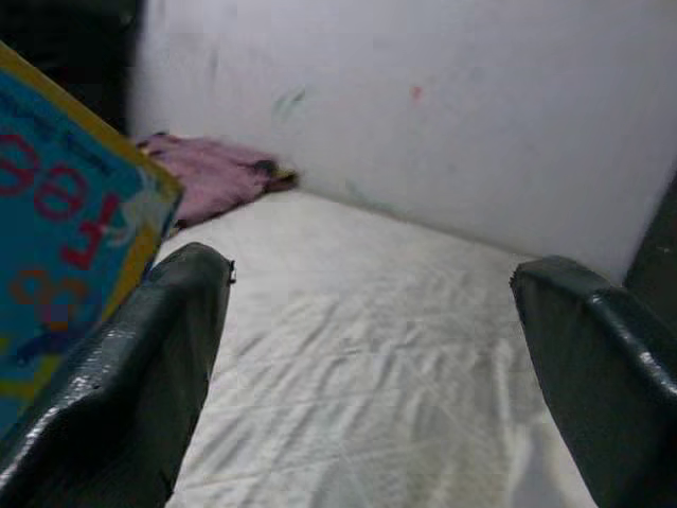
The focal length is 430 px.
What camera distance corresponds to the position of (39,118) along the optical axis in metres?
0.193

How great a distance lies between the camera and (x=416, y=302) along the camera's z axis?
915 mm

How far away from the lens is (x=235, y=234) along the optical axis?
3.551 feet

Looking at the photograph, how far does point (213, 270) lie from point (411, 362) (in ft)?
2.260

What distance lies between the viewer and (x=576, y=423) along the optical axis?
0.078m

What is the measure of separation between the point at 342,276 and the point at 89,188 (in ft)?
2.528

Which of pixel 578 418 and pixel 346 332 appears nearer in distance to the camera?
pixel 578 418

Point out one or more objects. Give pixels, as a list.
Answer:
- white wall (425, 104)

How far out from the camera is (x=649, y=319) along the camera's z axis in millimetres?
67

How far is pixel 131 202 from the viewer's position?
23.5 cm

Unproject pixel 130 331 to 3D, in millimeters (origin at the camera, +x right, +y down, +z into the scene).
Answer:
(-30, 11, 62)

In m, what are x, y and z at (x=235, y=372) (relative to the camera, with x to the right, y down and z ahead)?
(-0.153, 0.177, 0.649)

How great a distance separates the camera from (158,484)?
2.71 inches

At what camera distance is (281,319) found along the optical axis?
78.8 cm

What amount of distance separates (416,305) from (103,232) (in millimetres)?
746

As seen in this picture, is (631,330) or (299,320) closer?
(631,330)

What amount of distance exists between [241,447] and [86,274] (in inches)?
15.40

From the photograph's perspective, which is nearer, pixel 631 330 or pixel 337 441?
pixel 631 330
